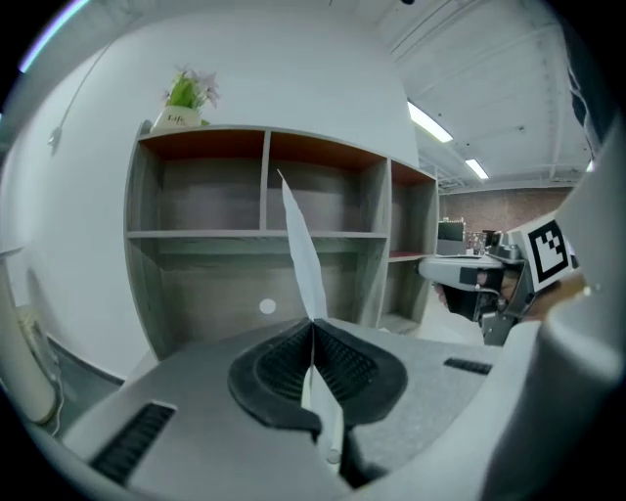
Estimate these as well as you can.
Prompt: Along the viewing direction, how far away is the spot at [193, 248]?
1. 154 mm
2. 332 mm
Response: 2

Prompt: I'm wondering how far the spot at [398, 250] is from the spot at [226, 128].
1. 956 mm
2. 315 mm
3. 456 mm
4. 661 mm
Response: 4

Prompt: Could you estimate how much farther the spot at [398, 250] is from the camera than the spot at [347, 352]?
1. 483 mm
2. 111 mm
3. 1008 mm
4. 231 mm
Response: 1

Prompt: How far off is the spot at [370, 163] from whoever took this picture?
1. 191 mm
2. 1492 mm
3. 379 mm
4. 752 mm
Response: 3

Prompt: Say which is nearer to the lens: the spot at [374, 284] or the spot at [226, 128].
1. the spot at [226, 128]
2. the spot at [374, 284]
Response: 1

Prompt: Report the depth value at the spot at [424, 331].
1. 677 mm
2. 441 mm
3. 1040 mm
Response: 2

